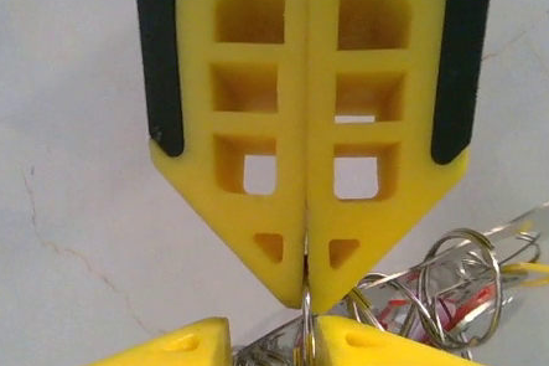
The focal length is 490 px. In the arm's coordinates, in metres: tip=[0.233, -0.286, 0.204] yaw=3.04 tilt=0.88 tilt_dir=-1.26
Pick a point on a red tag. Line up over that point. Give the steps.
Red tag: at (476, 299)
Where the gripper would land: (425, 331)
Offset right in the picture: about 0.025 m
Offset up in the picture: about 0.015 m
Picture right, in the arm's axes = (cos(yaw), sin(yaw)) = (cos(3.04), sin(3.04)) = (-0.995, 0.101)
Picture up, in the arm's axes = (-sin(yaw), cos(yaw)) = (-0.101, -0.995)
Move = offset right * picture right + offset up * picture up = 0.025 * (-0.995, 0.101) + 0.015 * (-0.101, -0.995) = (-0.026, -0.012) m
New position = tip + move = (0.233, -0.286) + (-0.026, -0.012) = (0.207, -0.298) m
Length of the move = sqrt((-0.026)^2 + (-0.012)^2) = 0.029 m
Lined up to begin with (within 0.02 m)? 0.029 >= 0.02, so no
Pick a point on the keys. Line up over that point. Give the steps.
Keys: at (548, 214)
Where the gripper would land: (425, 331)
Offset right in the picture: about 0.064 m
Offset up in the picture: about 0.055 m
Picture right, in the arm's axes = (cos(yaw), sin(yaw)) = (cos(3.04), sin(3.04)) = (-0.995, 0.101)
Picture up, in the arm's axes = (-sin(yaw), cos(yaw)) = (-0.101, -0.995)
Move = offset right * picture right + offset up * picture up = 0.064 * (-0.995, 0.101) + 0.055 * (-0.101, -0.995) = (-0.069, -0.048) m
New position = tip + move = (0.233, -0.286) + (-0.069, -0.048) = (0.164, -0.334) m
Length of the move = sqrt((-0.069)^2 + (-0.048)^2) = 0.084 m
Lined up to begin with (within 0.02 m)? 0.084 >= 0.02, so no
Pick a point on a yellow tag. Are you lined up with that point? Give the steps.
Yellow tag: at (542, 269)
Where the gripper would land: (425, 331)
Offset right in the picture: about 0.056 m
Offset up in the picture: about 0.028 m
Picture right, in the arm's axes = (cos(yaw), sin(yaw)) = (cos(3.04), sin(3.04)) = (-0.995, 0.101)
Picture up, in the arm's axes = (-sin(yaw), cos(yaw)) = (-0.101, -0.995)
Move = offset right * picture right + offset up * picture up = 0.056 * (-0.995, 0.101) + 0.028 * (-0.101, -0.995) = (-0.059, -0.022) m
New position = tip + move = (0.233, -0.286) + (-0.059, -0.022) = (0.174, -0.308) m
Length of the move = sqrt((-0.059)^2 + (-0.022)^2) = 0.063 m
Lined up (within 0.02 m)? 0.063 >= 0.02, so no
